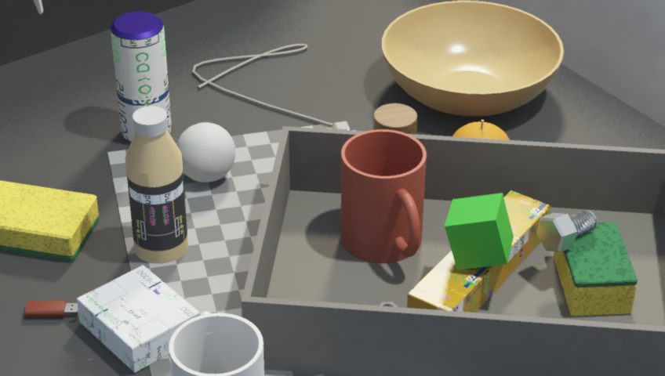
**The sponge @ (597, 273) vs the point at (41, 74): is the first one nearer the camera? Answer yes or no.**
Yes.

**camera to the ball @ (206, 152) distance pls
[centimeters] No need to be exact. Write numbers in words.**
One hundred forty centimetres.

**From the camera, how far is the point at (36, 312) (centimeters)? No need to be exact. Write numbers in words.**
One hundred twenty-seven centimetres.

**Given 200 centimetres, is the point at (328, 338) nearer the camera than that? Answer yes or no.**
Yes.

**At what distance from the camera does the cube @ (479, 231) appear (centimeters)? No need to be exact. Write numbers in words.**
One hundred twenty-four centimetres.

